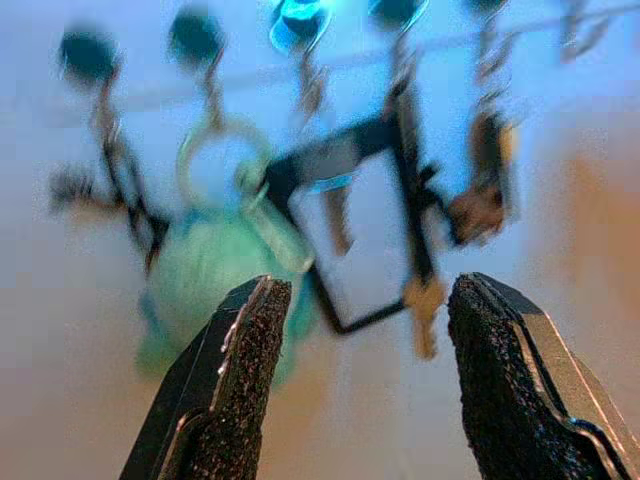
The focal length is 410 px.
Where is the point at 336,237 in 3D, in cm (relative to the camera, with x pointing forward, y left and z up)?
(20.2, -0.6, 0.0)

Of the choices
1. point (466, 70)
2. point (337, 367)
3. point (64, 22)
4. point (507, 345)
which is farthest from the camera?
point (337, 367)

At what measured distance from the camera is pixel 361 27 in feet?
0.56

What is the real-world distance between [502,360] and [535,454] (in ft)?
0.05

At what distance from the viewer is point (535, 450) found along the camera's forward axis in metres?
0.07

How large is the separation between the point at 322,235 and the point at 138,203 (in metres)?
0.08

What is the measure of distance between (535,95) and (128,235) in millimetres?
201

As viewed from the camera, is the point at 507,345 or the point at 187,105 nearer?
the point at 507,345

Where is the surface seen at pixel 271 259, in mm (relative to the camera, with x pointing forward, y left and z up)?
(170, 22, -9)

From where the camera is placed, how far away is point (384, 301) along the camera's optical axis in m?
0.22

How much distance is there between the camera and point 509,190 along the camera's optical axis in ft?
0.66

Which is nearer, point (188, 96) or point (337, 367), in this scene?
point (188, 96)

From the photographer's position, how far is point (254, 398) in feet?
0.28

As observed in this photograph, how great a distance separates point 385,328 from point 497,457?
0.15 metres

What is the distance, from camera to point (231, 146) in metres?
0.18

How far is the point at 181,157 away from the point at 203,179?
13 mm

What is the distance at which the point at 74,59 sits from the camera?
6.22 inches

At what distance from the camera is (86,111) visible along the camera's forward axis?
0.17 metres

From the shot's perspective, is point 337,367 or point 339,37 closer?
point 339,37

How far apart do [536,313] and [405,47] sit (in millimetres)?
136

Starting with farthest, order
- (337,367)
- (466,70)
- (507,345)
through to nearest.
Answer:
(337,367) → (466,70) → (507,345)

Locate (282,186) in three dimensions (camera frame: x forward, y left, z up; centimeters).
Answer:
(18.6, 1.9, 2.3)

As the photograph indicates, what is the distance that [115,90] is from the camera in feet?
0.54
